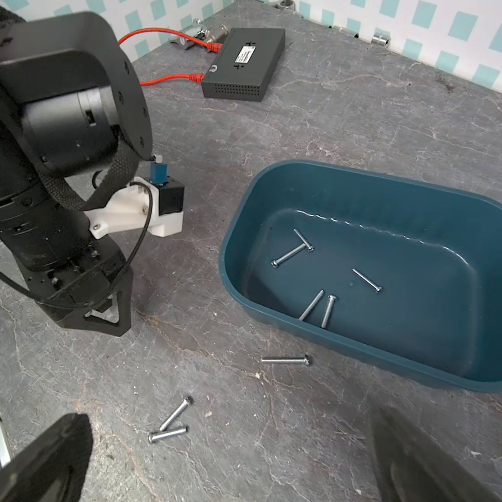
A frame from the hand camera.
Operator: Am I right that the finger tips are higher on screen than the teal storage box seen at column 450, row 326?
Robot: No.
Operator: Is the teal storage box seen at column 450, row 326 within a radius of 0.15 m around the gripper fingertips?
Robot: No.
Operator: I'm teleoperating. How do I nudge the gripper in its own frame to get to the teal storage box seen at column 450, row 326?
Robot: 0.205 m to the right, 0.088 m down, 0.168 m forward.
